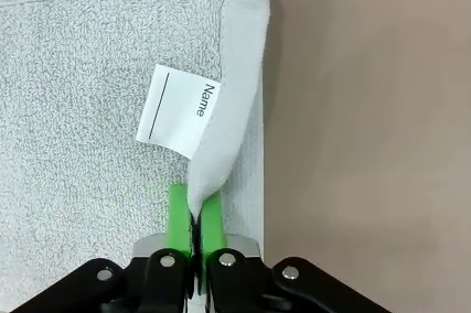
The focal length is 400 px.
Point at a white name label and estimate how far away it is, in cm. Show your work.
Pixel: (179, 108)
Opposite edges: (165, 147), (189, 73)
Apparent size = sqrt((189 - 165)^2 + (147 - 73)^2) = 78 px
Real size: about 3.1 cm
Depth = focal length * real size / apparent size = 400 * 3.1 / 78 = 15.9 cm
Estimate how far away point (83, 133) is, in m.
0.167
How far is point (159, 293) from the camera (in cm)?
8.6
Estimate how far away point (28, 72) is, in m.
0.165
